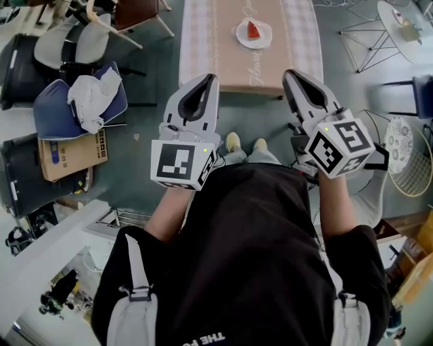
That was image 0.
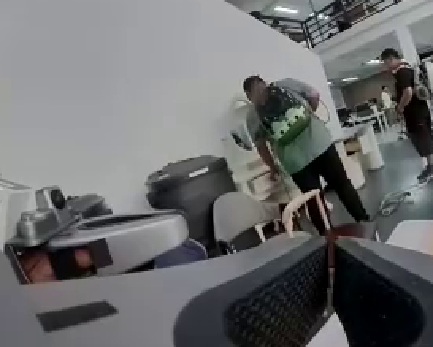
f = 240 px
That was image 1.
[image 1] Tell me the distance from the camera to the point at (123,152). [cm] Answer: 213 cm
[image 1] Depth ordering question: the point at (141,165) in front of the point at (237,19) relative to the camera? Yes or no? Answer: Yes
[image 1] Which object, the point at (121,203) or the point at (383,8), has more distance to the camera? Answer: The point at (383,8)
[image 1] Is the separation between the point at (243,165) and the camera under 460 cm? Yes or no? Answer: Yes
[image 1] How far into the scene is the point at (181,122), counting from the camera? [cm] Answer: 239 cm
